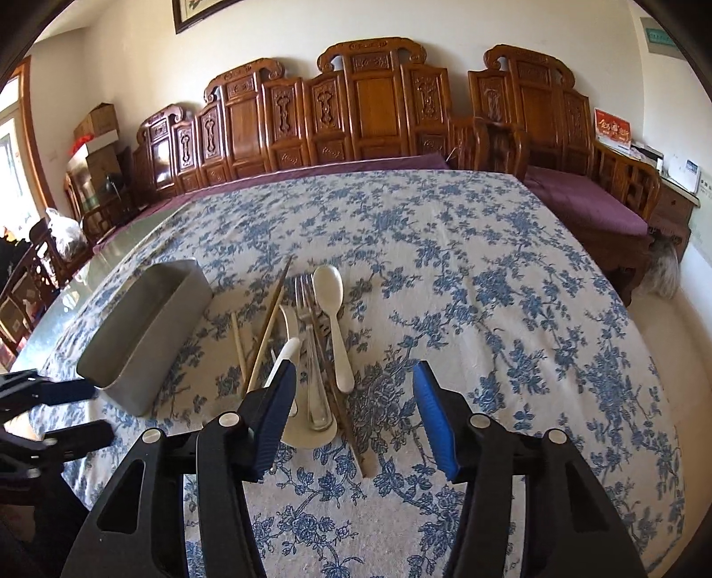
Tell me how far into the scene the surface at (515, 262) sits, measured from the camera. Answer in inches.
Roughly 12.3 in.
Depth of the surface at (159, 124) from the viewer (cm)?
Roughly 119.9 cm.
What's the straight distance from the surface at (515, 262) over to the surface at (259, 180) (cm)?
Roughly 123.4 cm.
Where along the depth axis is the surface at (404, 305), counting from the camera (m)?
Roughly 0.283 m.
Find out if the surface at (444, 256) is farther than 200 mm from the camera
Yes.
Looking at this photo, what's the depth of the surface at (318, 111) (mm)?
Roughly 1108 mm.
